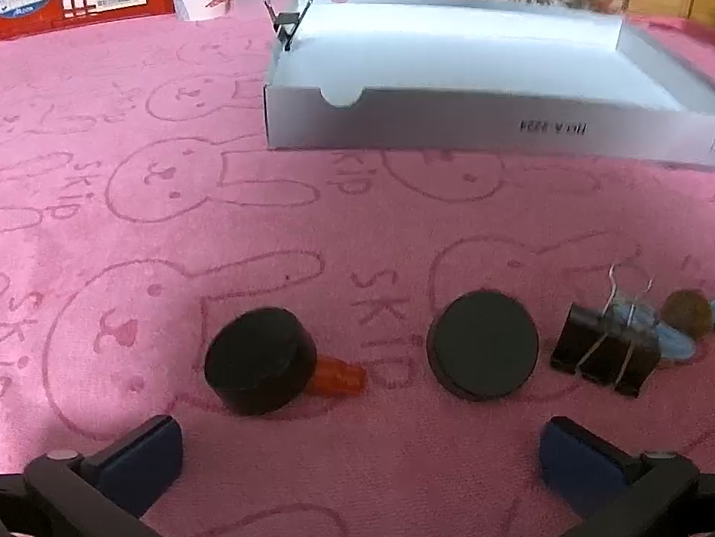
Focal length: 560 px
What's the actual width across the matte black cylindrical cap near column 261, row 362, in centimeters? Leave out the unit.
=> 3.2
The black puck near column 482, row 345 width, in centimeters? Leave out the unit.
=> 3.4
